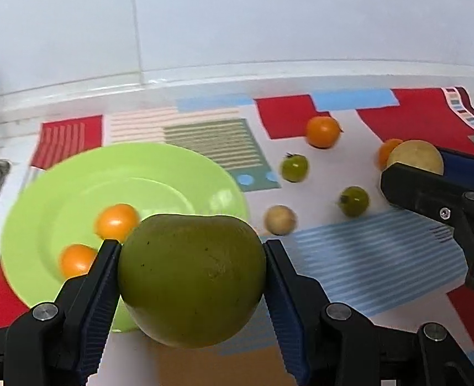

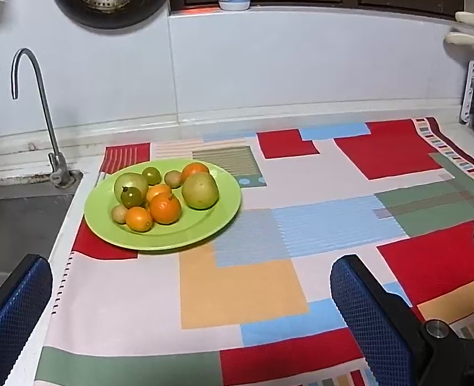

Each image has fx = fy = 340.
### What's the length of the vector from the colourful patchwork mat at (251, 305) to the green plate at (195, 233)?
117mm

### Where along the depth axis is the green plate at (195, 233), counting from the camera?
407mm

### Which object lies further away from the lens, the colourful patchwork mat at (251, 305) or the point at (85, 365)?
the colourful patchwork mat at (251, 305)

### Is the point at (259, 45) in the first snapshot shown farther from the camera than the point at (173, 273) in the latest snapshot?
yes

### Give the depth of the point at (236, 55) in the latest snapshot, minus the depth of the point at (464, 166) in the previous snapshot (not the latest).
448mm

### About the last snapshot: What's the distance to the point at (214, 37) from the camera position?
567mm

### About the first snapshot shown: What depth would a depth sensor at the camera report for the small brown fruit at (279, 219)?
287mm

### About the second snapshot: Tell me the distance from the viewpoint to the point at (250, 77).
620mm

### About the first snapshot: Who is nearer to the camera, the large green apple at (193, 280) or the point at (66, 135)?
the large green apple at (193, 280)

